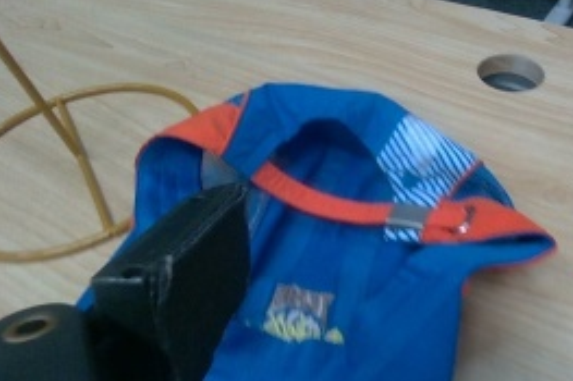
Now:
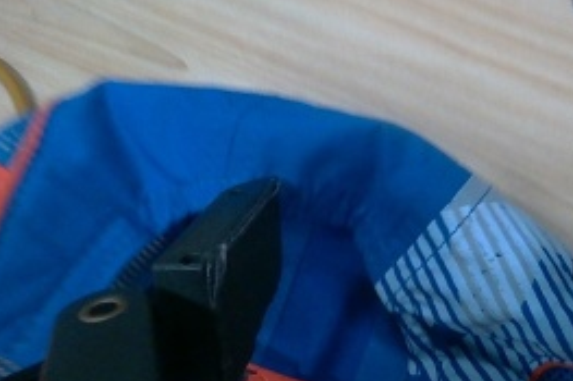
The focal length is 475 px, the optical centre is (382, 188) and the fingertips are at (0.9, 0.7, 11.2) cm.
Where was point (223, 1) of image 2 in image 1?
[296, 71]
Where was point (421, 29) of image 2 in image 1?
[401, 84]
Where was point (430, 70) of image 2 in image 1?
[405, 101]
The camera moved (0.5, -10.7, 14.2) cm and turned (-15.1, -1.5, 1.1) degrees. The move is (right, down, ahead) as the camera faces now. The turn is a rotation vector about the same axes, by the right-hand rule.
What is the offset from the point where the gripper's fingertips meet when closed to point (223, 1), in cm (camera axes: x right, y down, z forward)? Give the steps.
In image 1: (296, 71)
Lens distortion: small
Corrected for the turn = (296, 71) rotated by (15.1, 1.5, -1.1) degrees = (296, -72)
Disparity in x = 296 − 223 = 73 px
Pixels from centre = 296 − 382 = -86 px
Depth = (focal length × move right − pixels from centre × move ahead) / disparity = (475 × 0.5 − (-86) × 14.2) / 73 = (237.5 − (-1221.2)) / 73 = 1458.7 / 73 = 20.0 cm
Right of the camera = (x − centre x) × depth / focal length = (223 − 382) × 20.0 / 475 = -6.7 cm
Down from the camera = (y − centre y) × depth / focal length = (1 − 188) × 20.0 / 475 = -7.9 cm
Offset = (right, down, depth) − fingertips = (-6.7, -7.9, 20.0) − (0.9, 0.7, 11.2) = (-7.6, -8.6, 8.8) cm
Would closing now pinch that exact spot? no
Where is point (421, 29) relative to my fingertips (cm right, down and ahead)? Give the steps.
In image 1: (401, 84)
Lens distortion: small
Corrected for the turn = (401, 84) rotated by (15.1, 1.5, -1.1) degrees = (413, -60)
Disparity in y = -60 − 29 = -89 px
Pixels from centre = -60 − 188 = -248 px
Depth = (focal length × move down − pixels from centre × move ahead) / disparity = (475 × (-10.7) − (-248) × 14.2) / (-89) = (-5082.5 − (-3521.6)) / (-89) = -1560.9 / (-89) = 17.5 cm
Right of the camera = (x − centre x) × depth / focal length = (421 − 382) × 17.5 / 475 = 1.4 cm
Down from the camera = (y − centre y) × depth / focal length = (29 − 188) × 17.5 / 475 = -5.9 cm
Offset = (right, down, depth) − fingertips = (1.4, -5.9, 17.5) − (0.9, 0.7, 11.2) = (0.5, -6.6, 6.3) cm
Would closing now pinch that exact spot? no
